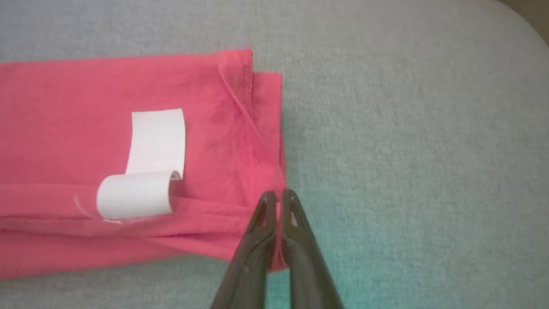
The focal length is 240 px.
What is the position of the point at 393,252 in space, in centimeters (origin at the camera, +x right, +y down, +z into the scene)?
(6.5, 5.3, 12.2)

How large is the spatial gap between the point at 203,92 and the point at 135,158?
5.1 centimetres

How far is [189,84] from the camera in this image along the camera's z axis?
0.455 feet

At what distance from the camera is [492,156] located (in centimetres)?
15.4

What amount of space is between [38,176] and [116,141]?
1.57 inches

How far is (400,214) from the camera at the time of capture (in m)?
0.131

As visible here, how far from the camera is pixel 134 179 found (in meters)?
0.100

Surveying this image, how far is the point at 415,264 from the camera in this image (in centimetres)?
12.0

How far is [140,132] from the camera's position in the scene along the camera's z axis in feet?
0.416

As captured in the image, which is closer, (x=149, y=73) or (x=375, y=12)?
(x=149, y=73)

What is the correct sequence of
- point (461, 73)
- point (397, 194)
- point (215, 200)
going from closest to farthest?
point (215, 200) < point (397, 194) < point (461, 73)

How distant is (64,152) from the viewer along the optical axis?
0.120m

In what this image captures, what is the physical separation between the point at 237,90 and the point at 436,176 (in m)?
0.130

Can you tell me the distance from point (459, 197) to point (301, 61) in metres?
0.134

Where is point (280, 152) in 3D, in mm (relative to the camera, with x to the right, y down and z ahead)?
(3, -1, 126)

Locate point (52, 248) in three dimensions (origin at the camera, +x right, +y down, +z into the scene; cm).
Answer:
(-10.1, 4.3, 10.0)

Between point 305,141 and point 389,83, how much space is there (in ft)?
0.262

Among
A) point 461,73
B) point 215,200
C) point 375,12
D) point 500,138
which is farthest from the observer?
point 375,12

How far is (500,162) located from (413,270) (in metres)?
0.102

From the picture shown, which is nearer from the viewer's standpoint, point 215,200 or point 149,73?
point 215,200

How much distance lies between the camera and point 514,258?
12.7 centimetres

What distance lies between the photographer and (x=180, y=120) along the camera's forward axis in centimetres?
13.0

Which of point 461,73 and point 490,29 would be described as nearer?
point 461,73
